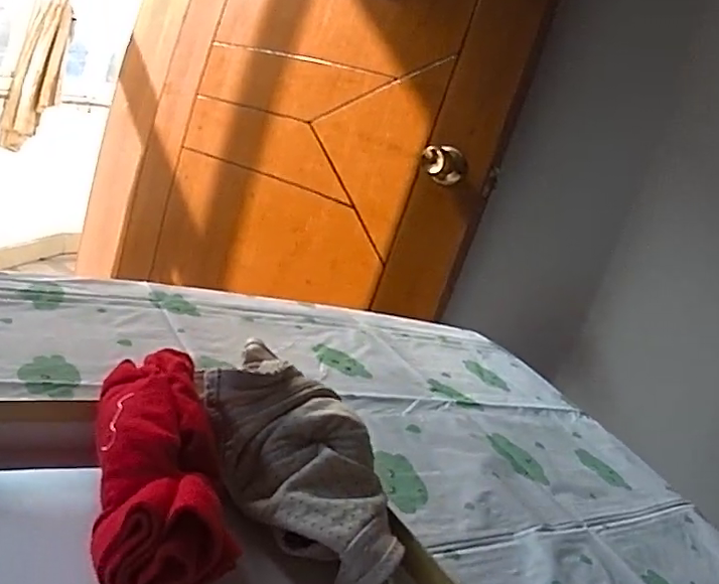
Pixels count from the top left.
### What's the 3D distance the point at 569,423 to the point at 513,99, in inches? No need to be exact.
About 21 in.

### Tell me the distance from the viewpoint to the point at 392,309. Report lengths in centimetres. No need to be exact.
About 105 cm.

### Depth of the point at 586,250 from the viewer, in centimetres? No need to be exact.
About 99 cm.

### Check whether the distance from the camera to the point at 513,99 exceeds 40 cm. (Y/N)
Y.

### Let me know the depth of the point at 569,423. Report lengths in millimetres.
About 630 mm.

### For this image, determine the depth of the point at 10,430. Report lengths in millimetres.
About 275 mm.

